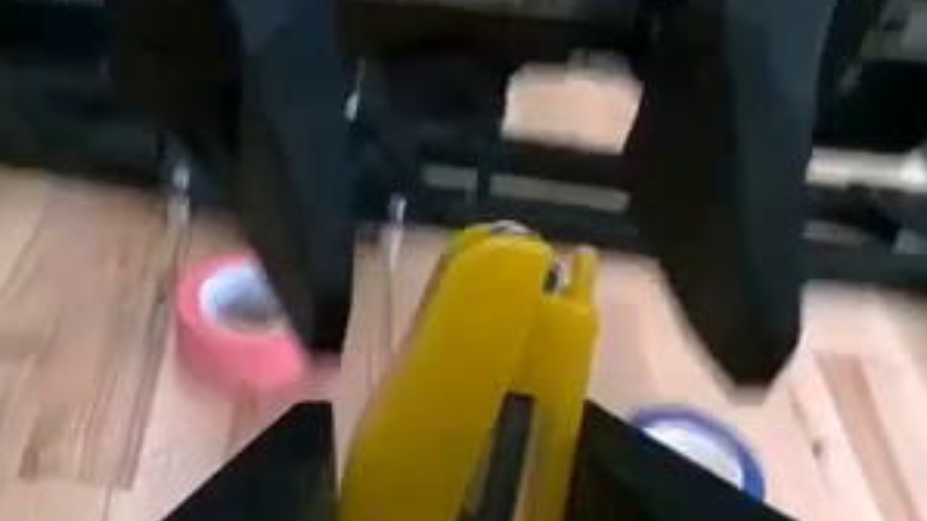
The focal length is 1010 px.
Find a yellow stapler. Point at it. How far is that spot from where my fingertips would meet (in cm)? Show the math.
Where the fingertips would meet: pixel (458, 443), depth: about 10.9 cm
Yellow stapler: pixel (460, 451), depth: about 9.7 cm
Forward = object depth - fingertip depth = 9.7 - 10.9 = -1.2 cm
Right of the fingertips: about -0.1 cm
Down from the fingertips: about -0.1 cm
Straight-line distance = sqrt(forward^2 + right^2 + down^2) = sqrt((-1.2)^2 + (-0.1)^2 + (-0.1)^2) = 1.2 cm
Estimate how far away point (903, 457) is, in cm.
45.8
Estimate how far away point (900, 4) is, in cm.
16.9
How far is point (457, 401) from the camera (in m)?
0.097
